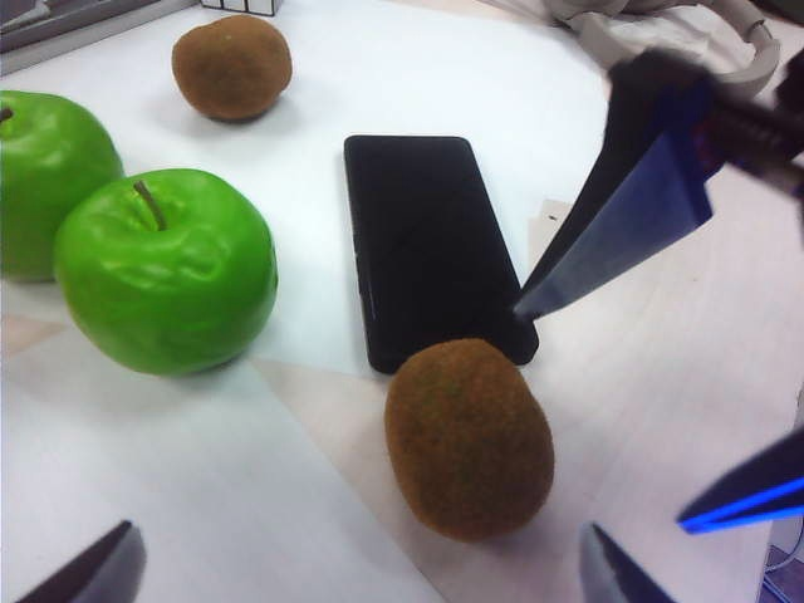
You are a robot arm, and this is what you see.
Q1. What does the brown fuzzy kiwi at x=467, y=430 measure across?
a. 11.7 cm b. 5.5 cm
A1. b. 5.5 cm

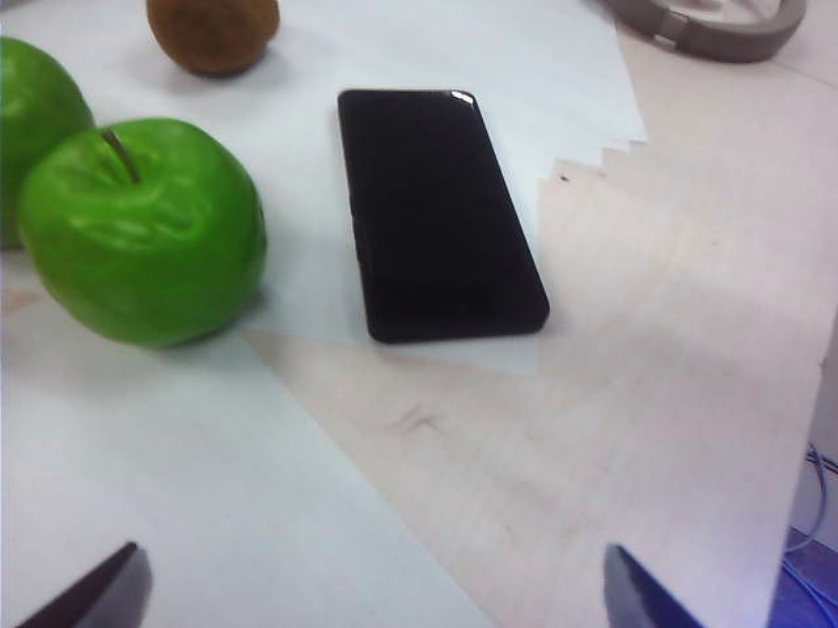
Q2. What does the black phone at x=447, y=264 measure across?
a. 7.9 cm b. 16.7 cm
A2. a. 7.9 cm

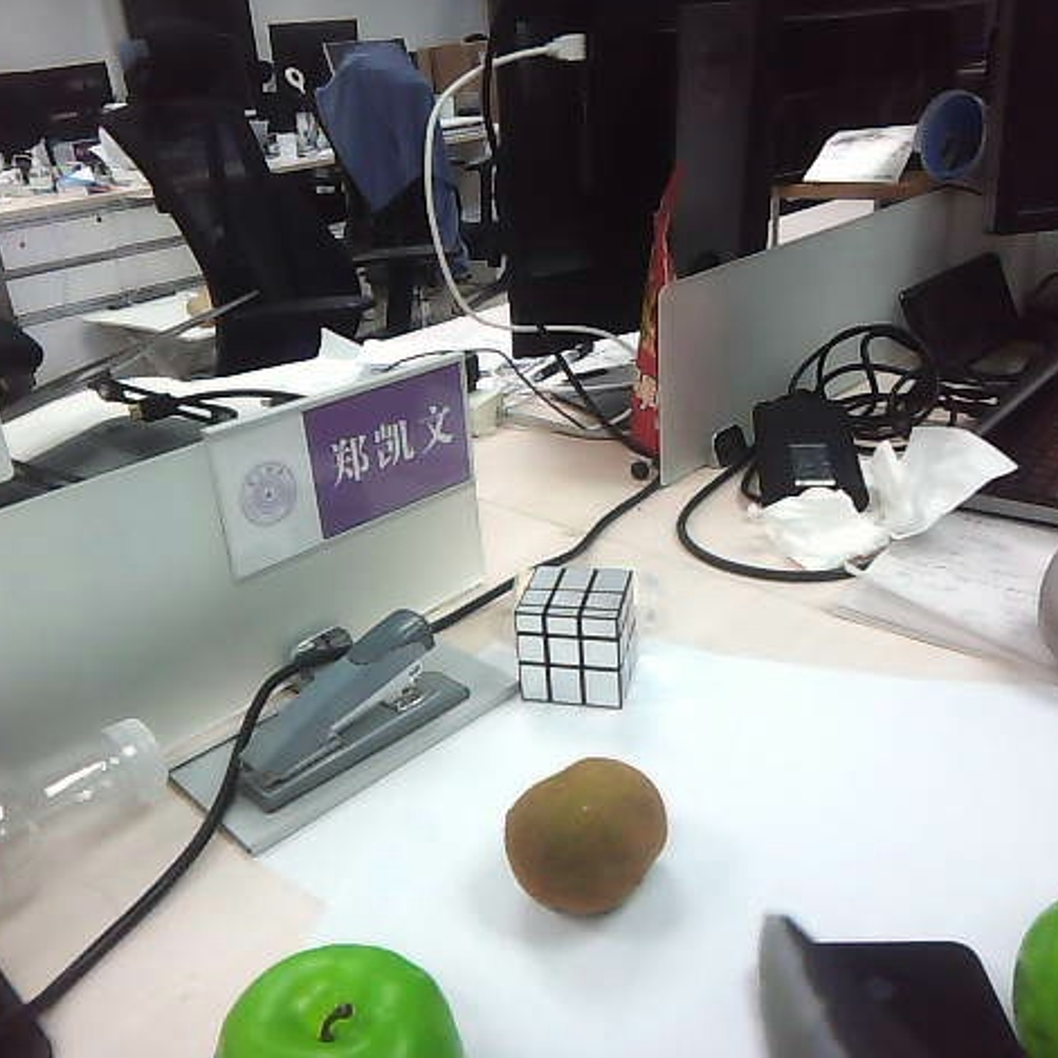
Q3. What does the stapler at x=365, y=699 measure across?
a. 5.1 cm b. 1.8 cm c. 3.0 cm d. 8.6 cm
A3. a. 5.1 cm

